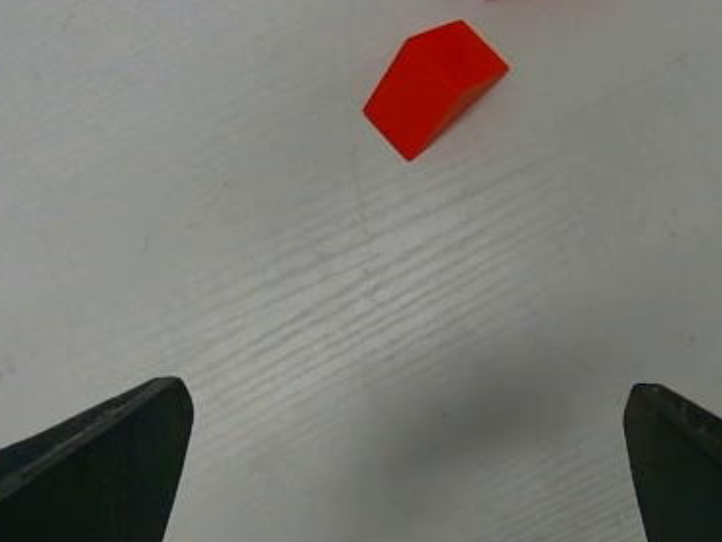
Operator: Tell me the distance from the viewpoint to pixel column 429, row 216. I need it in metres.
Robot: Roughly 0.263m.
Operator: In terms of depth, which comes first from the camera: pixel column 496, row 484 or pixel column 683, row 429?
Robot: Pixel column 683, row 429.
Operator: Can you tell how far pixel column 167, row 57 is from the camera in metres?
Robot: Roughly 0.279m.
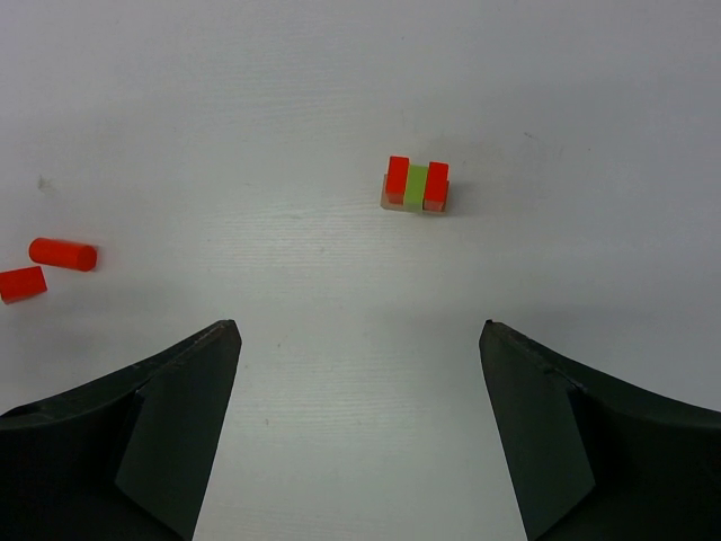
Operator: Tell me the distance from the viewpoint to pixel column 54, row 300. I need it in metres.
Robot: Roughly 0.412m.
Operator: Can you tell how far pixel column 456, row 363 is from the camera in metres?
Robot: Roughly 0.357m.
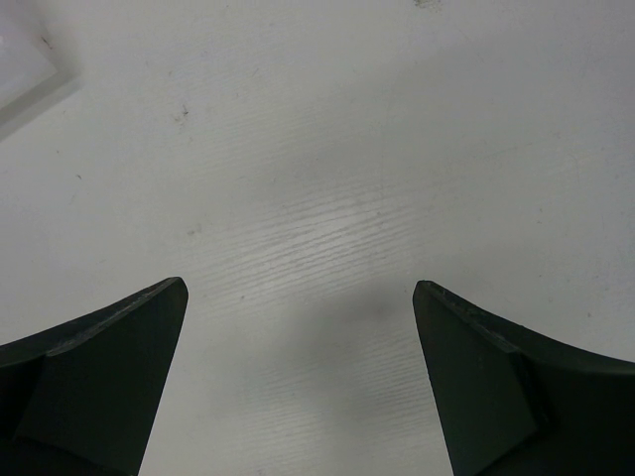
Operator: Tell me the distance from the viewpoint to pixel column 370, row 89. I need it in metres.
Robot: Roughly 0.276m.
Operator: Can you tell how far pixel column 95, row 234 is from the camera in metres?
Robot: Roughly 0.288m.
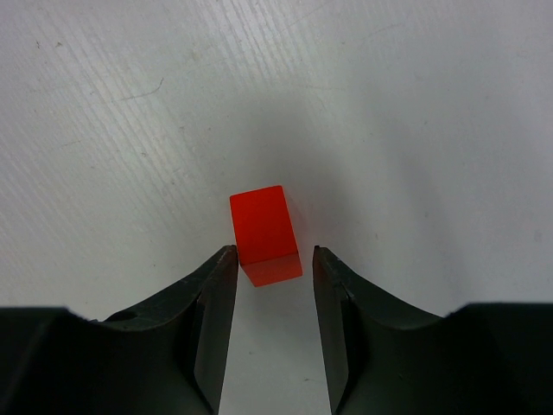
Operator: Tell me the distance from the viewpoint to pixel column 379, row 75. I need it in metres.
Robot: Roughly 0.146m.
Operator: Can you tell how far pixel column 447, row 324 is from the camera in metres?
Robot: Roughly 0.040m.
